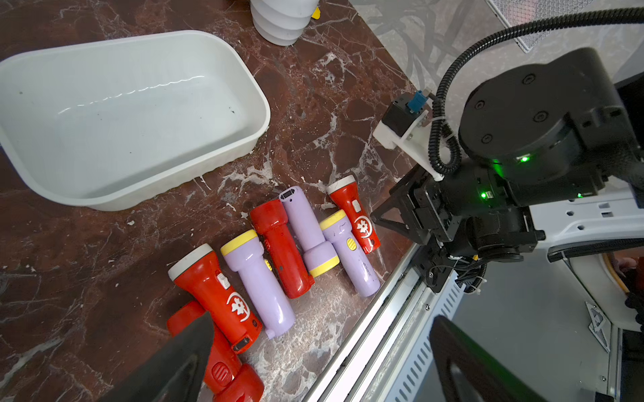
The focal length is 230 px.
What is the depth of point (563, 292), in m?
0.550
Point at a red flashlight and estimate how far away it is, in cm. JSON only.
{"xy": [269, 218], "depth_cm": 28.9}
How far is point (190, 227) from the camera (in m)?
0.288
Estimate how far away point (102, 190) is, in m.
0.262
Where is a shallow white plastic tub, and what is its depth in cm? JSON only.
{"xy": [124, 116], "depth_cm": 29.4}
